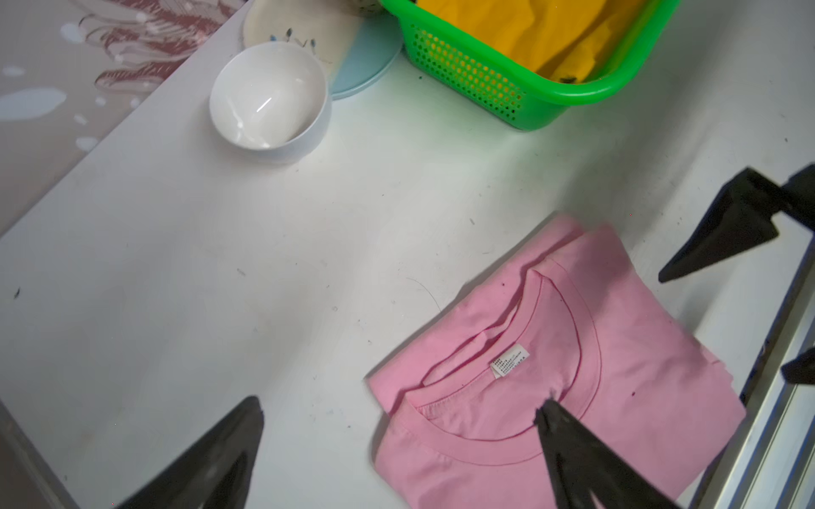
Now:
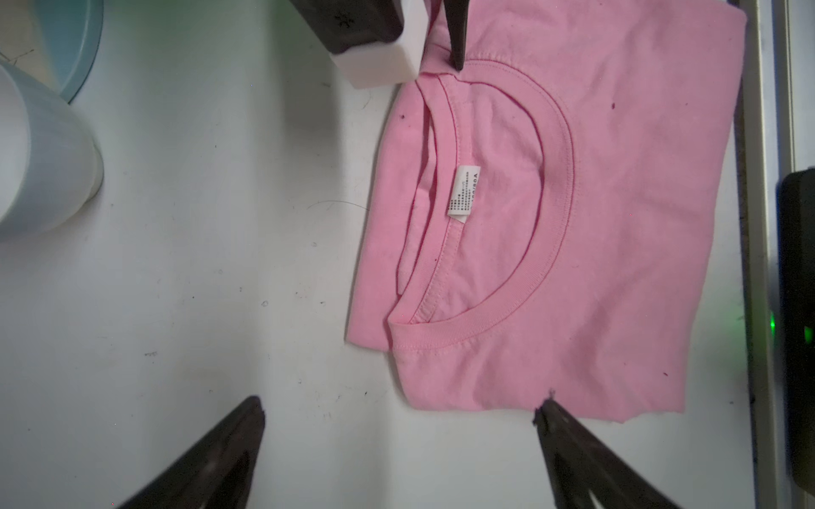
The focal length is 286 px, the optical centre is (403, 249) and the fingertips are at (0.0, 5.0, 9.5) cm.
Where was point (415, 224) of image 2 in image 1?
[465, 350]
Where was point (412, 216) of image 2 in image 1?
[467, 345]
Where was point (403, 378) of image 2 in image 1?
[384, 441]
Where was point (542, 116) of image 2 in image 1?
[587, 361]
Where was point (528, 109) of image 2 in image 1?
[582, 349]
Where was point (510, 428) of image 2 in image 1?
out of view
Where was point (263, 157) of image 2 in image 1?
[404, 226]
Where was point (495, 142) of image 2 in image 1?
[548, 348]
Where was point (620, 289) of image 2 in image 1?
out of view
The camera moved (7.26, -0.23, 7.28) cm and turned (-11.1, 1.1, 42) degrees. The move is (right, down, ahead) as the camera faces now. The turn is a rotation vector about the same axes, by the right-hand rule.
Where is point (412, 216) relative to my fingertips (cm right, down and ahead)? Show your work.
Same point in image 1: (467, 345)
Lens distortion: small
Without the rotation = (467, 345) rotated by (11.1, -1.1, -42) degrees = (487, 228)
Shift in x = 487 - 412 = 75 px
Pixels from centre = 487 - 403 = 84 px
Depth = (focal length * move right - pixels from centre * move ahead) / shift = (286 * 7.26 - 84 * 7.28) / 75 = (2076.36 - 611.52) / 75 = 1464.84 / 75 = 19.5 cm
Right of the camera ≈ 0.6 cm
Down from the camera ≈ -2.1 cm
Offset = (right, down, depth) - fingertips = (0.6, -2.1, 19.5) - (0.0, 5.0, 9.5) = (0.6, -7.1, 10.0) cm
Between the fingers? no
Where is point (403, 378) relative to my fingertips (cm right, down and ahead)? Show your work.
Same point in image 1: (384, 441)
Lens distortion: small, but non-square pixels can throw off triangulation
Depth by eye ≈ 20.7 cm
Right of the camera ≈ -0.1 cm
Down from the camera ≈ 8.8 cm
Offset = (right, down, depth) - fingertips = (-0.1, 8.8, 20.7) - (0.0, 5.0, 9.5) = (-0.1, 3.8, 11.2) cm
Between the fingers? no
